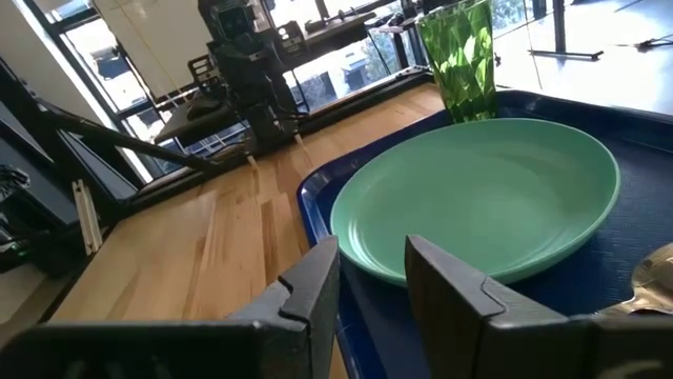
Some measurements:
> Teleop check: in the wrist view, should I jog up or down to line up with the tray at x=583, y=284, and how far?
8.8 cm down
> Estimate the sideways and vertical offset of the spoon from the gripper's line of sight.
18.5 cm to the right, 6.8 cm down
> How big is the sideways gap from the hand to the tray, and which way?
15.6 cm to the right
